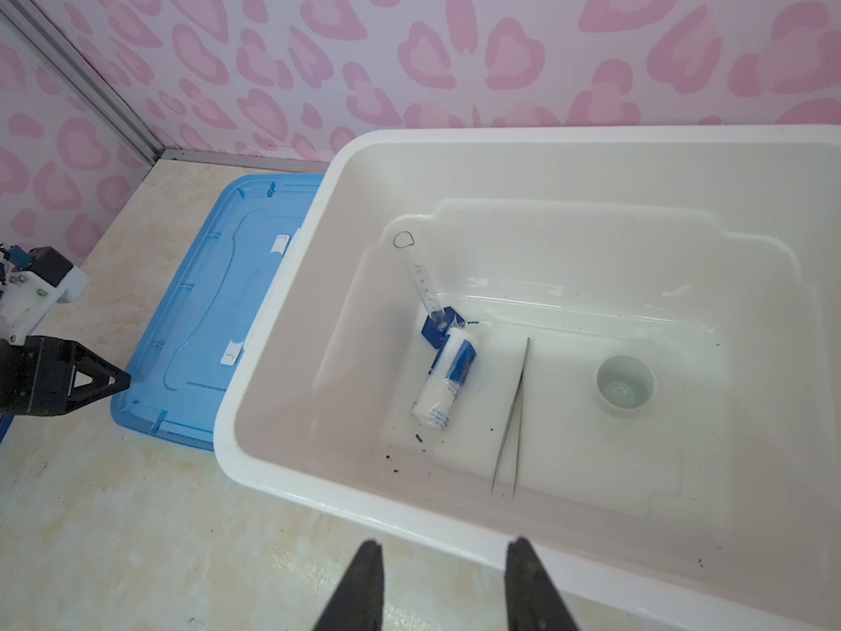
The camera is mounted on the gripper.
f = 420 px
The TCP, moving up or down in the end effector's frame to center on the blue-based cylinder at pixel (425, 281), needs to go 6.1 centimetres down.
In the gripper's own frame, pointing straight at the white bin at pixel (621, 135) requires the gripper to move up.
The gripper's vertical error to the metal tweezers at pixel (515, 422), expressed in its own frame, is 14.5 centimetres down.
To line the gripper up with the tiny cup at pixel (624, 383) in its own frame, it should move 16.0 centimetres to the right and 11.3 centimetres down.
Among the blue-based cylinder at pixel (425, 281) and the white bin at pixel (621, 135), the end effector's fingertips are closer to the white bin.
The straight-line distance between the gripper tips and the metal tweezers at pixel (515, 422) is 27.6 centimetres.
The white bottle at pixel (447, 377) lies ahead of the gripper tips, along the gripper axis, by 24.0 centimetres.
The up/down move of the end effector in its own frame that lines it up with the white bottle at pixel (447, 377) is 11.2 centimetres down.
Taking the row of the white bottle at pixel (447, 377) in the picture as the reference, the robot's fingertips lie below it.
